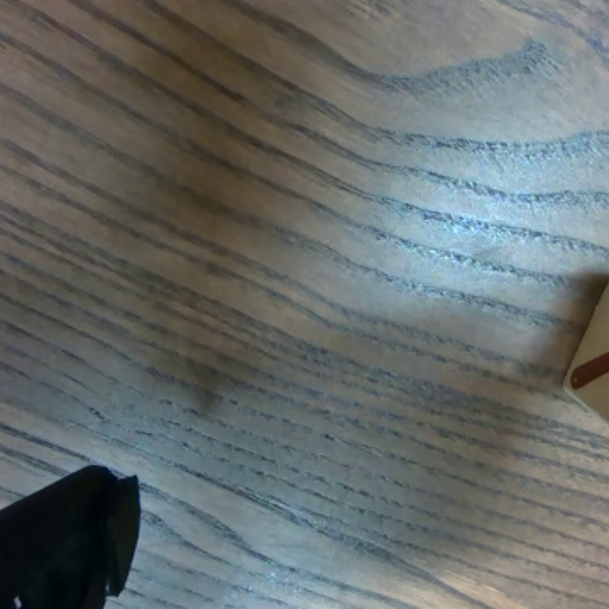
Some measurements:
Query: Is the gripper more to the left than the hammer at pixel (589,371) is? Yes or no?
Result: yes
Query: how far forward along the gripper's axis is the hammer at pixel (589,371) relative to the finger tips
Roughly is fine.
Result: 0.04 meters
